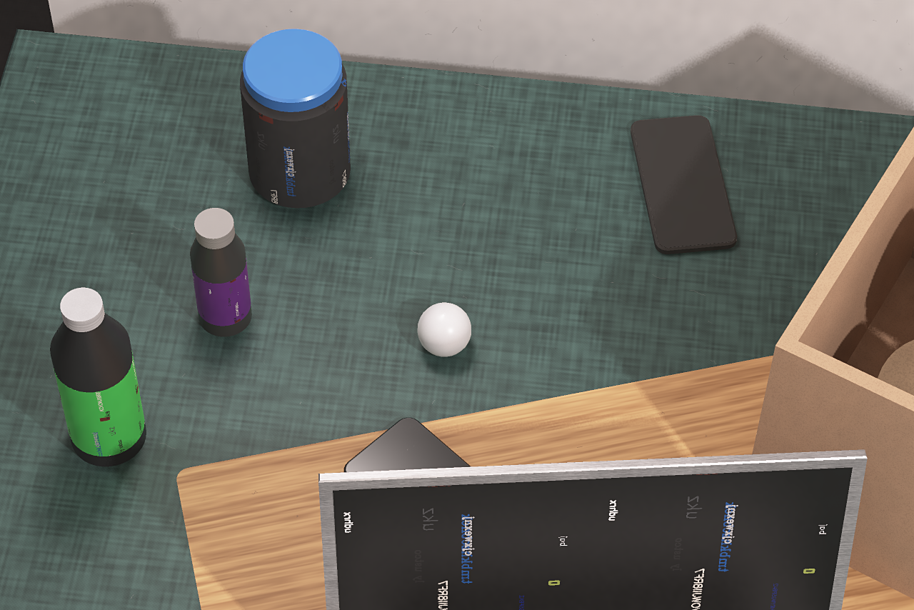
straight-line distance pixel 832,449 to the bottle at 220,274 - 0.5 m
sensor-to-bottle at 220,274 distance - 1.7 m
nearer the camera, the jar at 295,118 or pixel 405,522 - pixel 405,522
